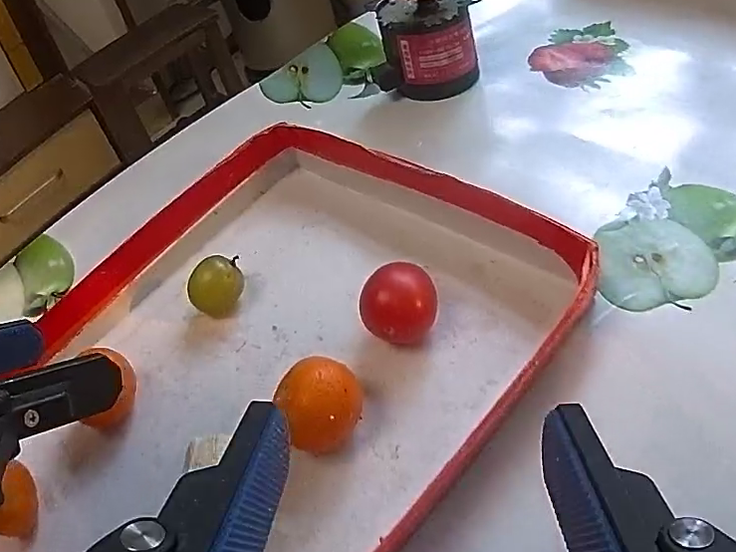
### How far is the red tomato seen at (397,303) from me, looking through this camera? A rough figure will do.
I'd estimate 24 centimetres.

### Hey, how wide's the red tomato seen at (397,303)? A rough figure will do.
Roughly 3 centimetres.

### How distant is the red-rimmed white tray seen at (309,208) from the red tomato seen at (397,303)? A rough figure will do.
Best guess: 11 centimetres.

### please estimate depth for the red-rimmed white tray seen at (309,208)
A rough figure will do.
Close to 33 centimetres.

